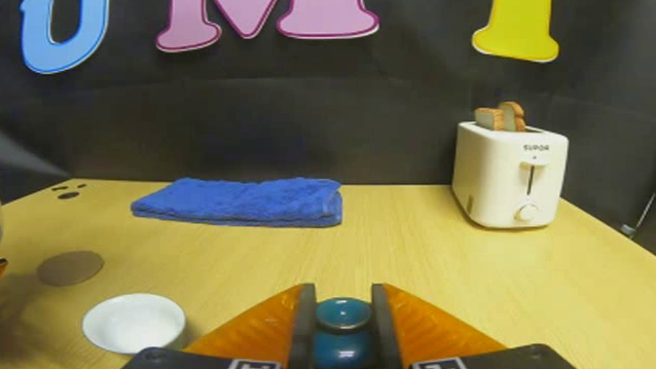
<question>How far from the camera would you say the spot at pixel (142, 25) is? (Unit: mm) Return JSON.</question>
<answer>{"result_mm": 483}</answer>
<question>Which has the larger depth value, the spot at pixel (534, 14) or the spot at pixel (578, 297)? Return JSON.</question>
<answer>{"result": "spot at pixel (534, 14)"}</answer>
<question>Find the depth of the spot at pixel (522, 261). (Unit: mm) Return JSON.</question>
<answer>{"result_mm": 323}</answer>
<question>Say the depth of the spot at pixel (418, 347). (Unit: mm) Return JSON.</question>
<answer>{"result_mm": 88}</answer>
<question>Camera distance of the spot at pixel (372, 306)? (Unit: mm) Return JSON.</question>
<answer>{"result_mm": 126}</answer>
